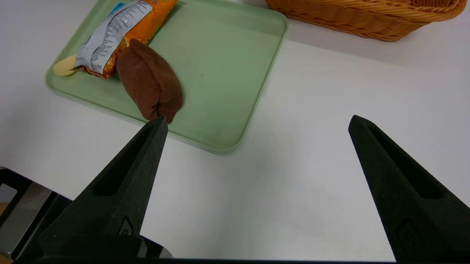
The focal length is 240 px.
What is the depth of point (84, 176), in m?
0.361
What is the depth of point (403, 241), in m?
0.073
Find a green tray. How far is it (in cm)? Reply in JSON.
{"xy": [227, 73], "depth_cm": 38.9}
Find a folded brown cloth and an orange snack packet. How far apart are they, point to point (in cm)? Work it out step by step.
Folded brown cloth: pixel (150, 82), depth ≈ 32.1 cm
Orange snack packet: pixel (121, 30), depth ≈ 37.9 cm
Offset in the image plane ≈ 11.7 cm
Depth offset = 37.9 − 32.1 = 5.8 cm
Distance = √(offset in the image plane² + depth offset²) = √(11.7² + 5.8²) = 13.1 cm
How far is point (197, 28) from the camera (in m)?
0.427
